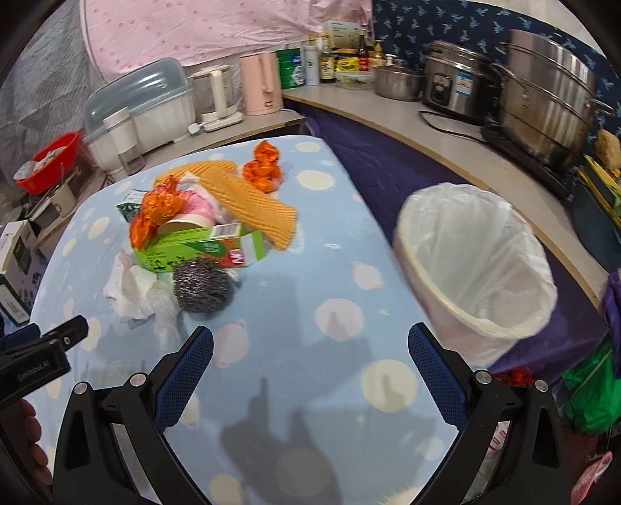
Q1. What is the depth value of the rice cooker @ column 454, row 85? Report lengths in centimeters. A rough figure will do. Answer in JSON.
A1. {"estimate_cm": 48}

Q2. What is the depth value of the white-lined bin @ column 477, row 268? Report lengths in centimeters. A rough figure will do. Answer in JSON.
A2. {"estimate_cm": 37}

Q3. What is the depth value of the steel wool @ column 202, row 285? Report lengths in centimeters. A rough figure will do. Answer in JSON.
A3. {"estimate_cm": 21}

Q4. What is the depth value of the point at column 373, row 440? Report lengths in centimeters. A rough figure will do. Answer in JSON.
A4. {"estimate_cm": 16}

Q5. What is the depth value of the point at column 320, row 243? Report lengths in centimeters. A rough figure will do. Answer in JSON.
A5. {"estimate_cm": 30}

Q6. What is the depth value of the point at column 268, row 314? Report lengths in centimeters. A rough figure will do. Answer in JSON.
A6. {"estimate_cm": 24}

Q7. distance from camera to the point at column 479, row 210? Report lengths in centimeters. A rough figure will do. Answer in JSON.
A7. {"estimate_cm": 32}

